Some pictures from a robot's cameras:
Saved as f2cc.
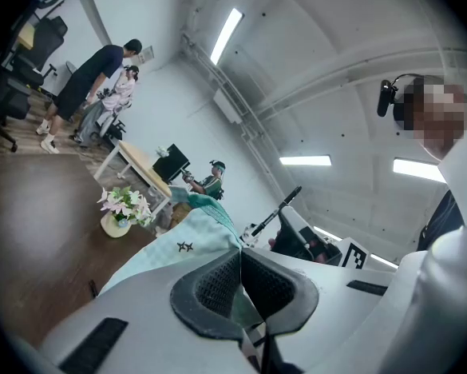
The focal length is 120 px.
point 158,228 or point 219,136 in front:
point 158,228
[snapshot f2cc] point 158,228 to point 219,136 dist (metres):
2.77
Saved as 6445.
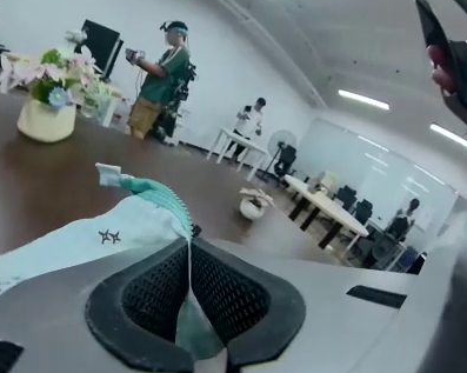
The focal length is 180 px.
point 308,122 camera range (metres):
5.56
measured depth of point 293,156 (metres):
4.76
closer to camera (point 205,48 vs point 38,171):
point 38,171
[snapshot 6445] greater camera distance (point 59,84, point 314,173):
point 314,173
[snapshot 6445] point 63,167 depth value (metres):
0.21
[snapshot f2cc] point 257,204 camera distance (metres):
4.14
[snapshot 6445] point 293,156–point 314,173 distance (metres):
1.00
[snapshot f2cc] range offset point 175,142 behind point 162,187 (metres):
1.54
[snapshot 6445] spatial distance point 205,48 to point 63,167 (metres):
3.52
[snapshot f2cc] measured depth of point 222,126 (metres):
3.32
